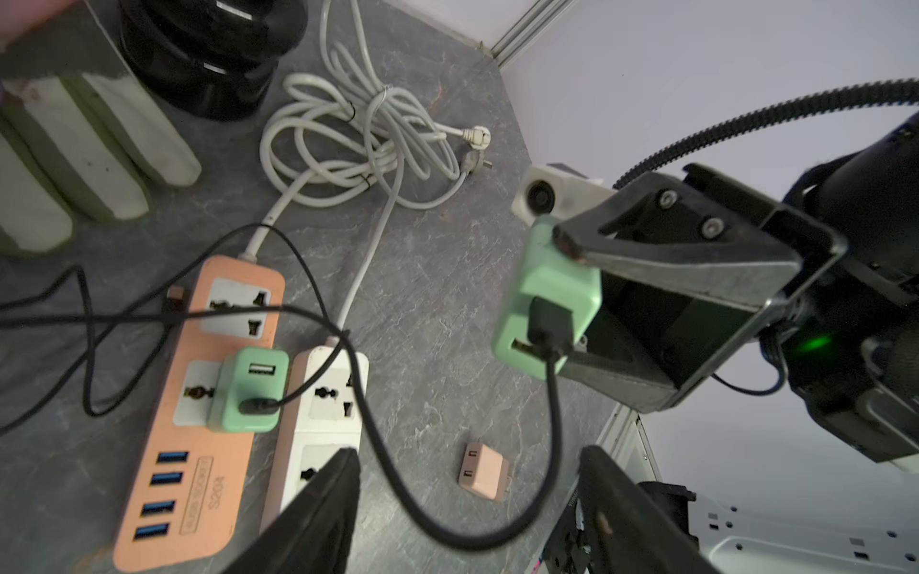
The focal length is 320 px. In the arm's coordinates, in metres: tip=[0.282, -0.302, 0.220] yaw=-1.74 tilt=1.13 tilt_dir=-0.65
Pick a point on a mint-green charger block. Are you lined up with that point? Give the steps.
Mint-green charger block: at (538, 275)
Going straight down, the gripper lands at: (264, 459)
Gap right in the picture ≈ -0.002 m
Gap up in the picture ≈ 0.046 m
Picture right, in the arm's axes = (cos(yaw), sin(yaw)) = (cos(-1.74), sin(-1.74)) = (-0.168, -0.986)
Picture up, in the arm's axes = (-sin(yaw), cos(yaw)) = (0.986, -0.168)
Move = gap right · picture right + gap up · picture up = -0.002 · (-0.168, -0.986) + 0.046 · (0.986, -0.168) = (0.046, -0.006) m
New position = tip + move = (0.282, -0.302) + (0.046, -0.006) = (0.328, -0.308) m
Length of the move = √(0.046² + (-0.006)²) = 0.046 m
Lined up (within 0.02 m)? 0.046 ≥ 0.02, so no
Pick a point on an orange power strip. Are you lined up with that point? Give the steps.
Orange power strip: at (234, 447)
Going straight down, the gripper lands at: (264, 459)
Gap right in the picture ≈ -0.025 m
Gap up in the picture ≈ 0.006 m
Picture right, in the arm's axes = (cos(yaw), sin(yaw)) = (cos(-1.74), sin(-1.74)) = (-0.168, -0.986)
Picture up, in the arm's axes = (-sin(yaw), cos(yaw)) = (0.986, -0.168)
Move = gap right · picture right + gap up · picture up = -0.025 · (-0.168, -0.986) + 0.006 · (0.986, -0.168) = (0.010, 0.024) m
New position = tip + move = (0.282, -0.302) + (0.010, 0.024) = (0.292, -0.278) m
Length of the move = √(0.010² + 0.024²) = 0.026 m
Lined up (within 0.02 m)? 0.026 ≥ 0.02, so no
